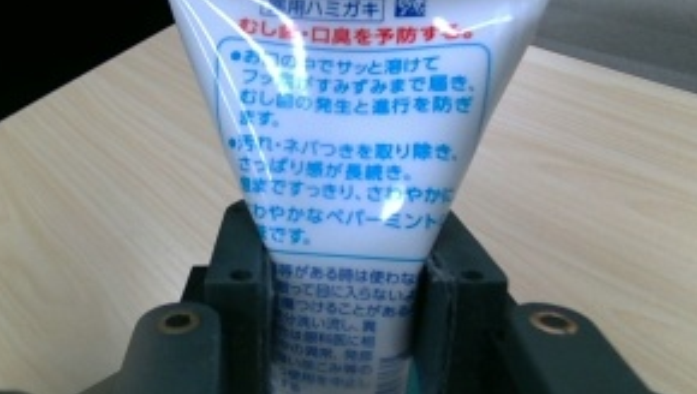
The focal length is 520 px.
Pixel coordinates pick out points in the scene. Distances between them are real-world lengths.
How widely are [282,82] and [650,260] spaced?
9.84 inches

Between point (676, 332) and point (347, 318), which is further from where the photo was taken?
point (676, 332)

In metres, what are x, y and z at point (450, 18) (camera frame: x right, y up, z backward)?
(0.012, 0.022, -0.067)

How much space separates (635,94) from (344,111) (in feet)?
1.098

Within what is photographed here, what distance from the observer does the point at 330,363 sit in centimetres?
8.3

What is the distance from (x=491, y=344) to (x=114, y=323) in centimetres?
22.8

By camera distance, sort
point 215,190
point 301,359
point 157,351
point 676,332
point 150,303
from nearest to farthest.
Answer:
point 157,351, point 301,359, point 676,332, point 150,303, point 215,190

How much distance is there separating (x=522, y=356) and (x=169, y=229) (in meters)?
0.259

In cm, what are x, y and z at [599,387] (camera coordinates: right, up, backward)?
(2.8, -2.2, -6.2)

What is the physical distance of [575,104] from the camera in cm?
34.5

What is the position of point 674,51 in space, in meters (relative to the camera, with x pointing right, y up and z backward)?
(0.737, 0.332, -1.288)

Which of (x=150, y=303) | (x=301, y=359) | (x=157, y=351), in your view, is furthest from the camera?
(x=150, y=303)

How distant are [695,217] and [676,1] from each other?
1168mm

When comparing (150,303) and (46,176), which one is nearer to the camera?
(150,303)

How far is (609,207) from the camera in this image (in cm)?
28.6

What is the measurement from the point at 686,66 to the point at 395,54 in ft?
4.819

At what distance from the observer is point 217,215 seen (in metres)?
0.300

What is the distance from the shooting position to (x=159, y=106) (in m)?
0.381

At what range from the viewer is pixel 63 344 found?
0.801ft

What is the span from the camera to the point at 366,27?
67 mm

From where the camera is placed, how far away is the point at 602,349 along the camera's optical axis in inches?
2.72

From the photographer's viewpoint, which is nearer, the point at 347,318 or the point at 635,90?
the point at 347,318

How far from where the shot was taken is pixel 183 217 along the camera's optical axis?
30.0cm
